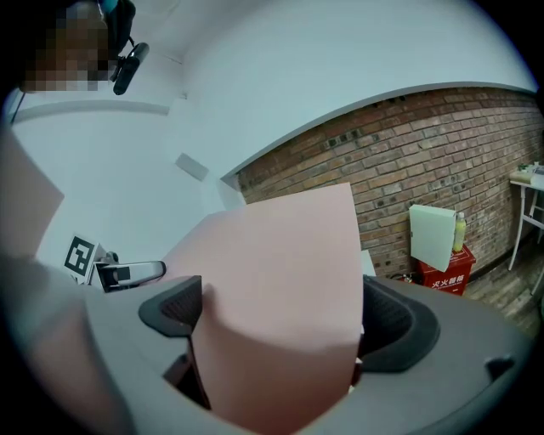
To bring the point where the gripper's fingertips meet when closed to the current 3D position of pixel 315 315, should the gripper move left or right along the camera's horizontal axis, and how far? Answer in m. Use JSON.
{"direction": "right", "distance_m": 0.028}

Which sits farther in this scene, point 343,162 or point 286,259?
point 343,162

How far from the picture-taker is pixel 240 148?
2.383 ft

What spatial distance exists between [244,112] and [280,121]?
0.839 ft

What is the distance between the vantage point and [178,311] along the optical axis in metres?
0.05

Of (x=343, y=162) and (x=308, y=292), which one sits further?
(x=343, y=162)

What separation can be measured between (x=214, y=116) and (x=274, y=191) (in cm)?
70.6

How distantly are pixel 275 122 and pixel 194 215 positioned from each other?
76.2 centimetres

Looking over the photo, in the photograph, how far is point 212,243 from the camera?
0.13 metres

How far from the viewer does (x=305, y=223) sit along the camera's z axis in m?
0.10

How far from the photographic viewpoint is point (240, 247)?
11.0cm

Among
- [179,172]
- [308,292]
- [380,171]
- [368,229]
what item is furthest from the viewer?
[179,172]

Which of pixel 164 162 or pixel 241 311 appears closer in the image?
pixel 241 311

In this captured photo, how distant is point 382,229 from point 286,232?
832 millimetres

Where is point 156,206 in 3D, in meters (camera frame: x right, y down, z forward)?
(-0.690, -0.068, 0.603)

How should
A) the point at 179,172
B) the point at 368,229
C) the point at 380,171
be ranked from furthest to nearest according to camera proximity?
the point at 179,172 → the point at 368,229 → the point at 380,171

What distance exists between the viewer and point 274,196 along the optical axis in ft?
2.92

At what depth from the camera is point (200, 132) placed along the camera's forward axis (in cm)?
82.5

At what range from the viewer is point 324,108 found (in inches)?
18.62

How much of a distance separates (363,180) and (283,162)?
49.2 centimetres

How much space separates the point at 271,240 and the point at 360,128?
81.2 centimetres

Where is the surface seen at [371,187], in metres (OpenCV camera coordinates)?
(0.543, -0.168, 0.605)

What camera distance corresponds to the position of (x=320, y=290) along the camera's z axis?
0.06m

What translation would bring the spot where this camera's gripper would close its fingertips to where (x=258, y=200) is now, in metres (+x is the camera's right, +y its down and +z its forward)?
(-0.104, -0.184, 0.851)

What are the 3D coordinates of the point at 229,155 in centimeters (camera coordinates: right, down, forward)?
(-28.7, -40.6, 77.4)

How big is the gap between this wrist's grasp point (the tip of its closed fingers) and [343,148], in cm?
77.6

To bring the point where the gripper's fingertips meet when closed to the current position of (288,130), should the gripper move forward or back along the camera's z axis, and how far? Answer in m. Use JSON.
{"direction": "forward", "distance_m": 0.472}
